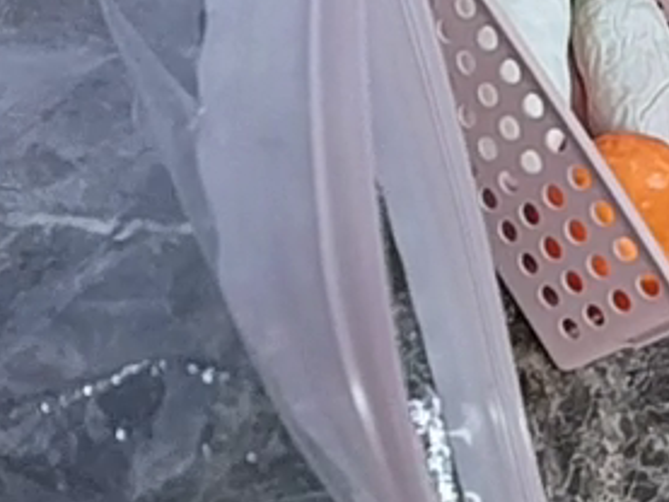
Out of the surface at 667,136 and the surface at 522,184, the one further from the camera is the surface at 667,136.
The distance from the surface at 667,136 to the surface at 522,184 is 0.100 meters.
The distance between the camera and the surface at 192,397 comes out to 0.262 meters.
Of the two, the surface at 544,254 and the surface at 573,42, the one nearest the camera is the surface at 544,254.
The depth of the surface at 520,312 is 0.330 meters.
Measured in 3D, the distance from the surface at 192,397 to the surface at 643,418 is 0.194 meters.
